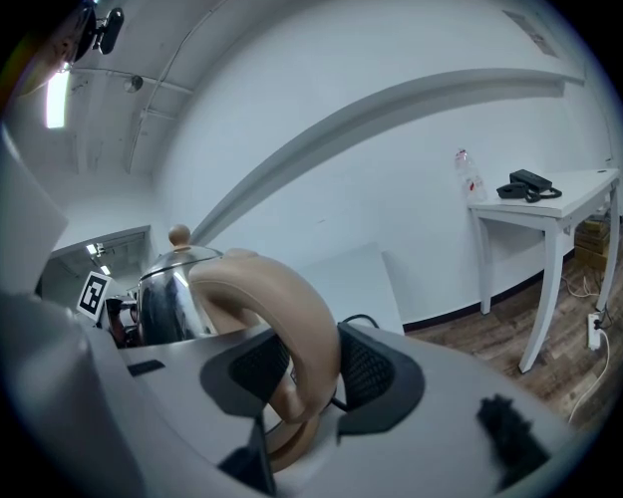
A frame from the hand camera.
distance camera pixel (209, 154)
Measure in cm. Tell me briefly.
Answer:
It's about 94.4 centimetres away.
Which one's further back, pixel (278, 217) or pixel (261, 154)? Tell me briefly.
Answer:
Pixel (278, 217) is deeper.
How much distance separates the camera from pixel (303, 251)? Measure in cm. Tell me briefly.
Answer:
Pixel (303, 251) sits about 100.4 centimetres away.
